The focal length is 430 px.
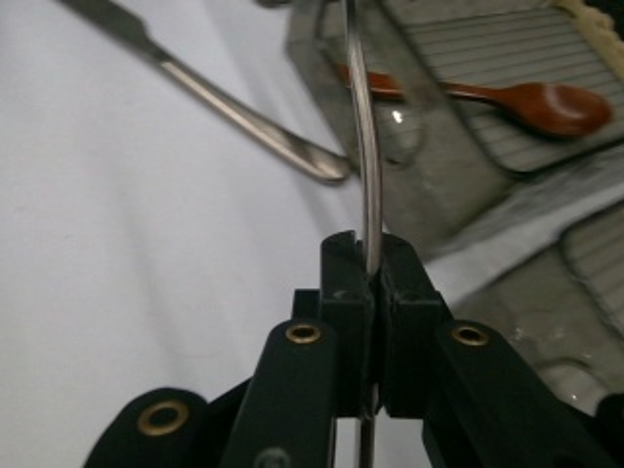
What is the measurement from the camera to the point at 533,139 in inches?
9.96

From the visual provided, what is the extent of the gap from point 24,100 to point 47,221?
65 mm

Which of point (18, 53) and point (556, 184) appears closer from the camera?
point (556, 184)

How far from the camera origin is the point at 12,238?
0.544 feet

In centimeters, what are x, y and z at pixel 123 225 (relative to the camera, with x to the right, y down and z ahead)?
(-7.8, -0.4, 17.7)

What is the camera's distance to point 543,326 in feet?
0.648

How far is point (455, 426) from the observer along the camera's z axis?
6.3 centimetres

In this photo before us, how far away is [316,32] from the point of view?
20.3cm

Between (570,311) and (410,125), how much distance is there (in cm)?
12.7

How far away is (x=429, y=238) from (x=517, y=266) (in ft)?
0.210

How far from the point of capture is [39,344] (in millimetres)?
151

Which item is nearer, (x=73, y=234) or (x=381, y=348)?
(x=381, y=348)

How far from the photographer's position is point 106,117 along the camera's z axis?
198 mm

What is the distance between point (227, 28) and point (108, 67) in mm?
70

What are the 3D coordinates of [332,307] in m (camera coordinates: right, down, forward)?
(0.004, 0.013, 0.076)

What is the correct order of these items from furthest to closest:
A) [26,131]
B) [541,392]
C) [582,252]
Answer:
[582,252] > [26,131] > [541,392]

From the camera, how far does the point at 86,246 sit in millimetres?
170

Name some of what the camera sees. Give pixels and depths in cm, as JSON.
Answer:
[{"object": "silver table knife", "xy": [229, 108], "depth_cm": 21.0}, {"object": "red spoon", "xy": [533, 102], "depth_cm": 24.4}, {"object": "thin metal utensil", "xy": [365, 127], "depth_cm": 8.9}]
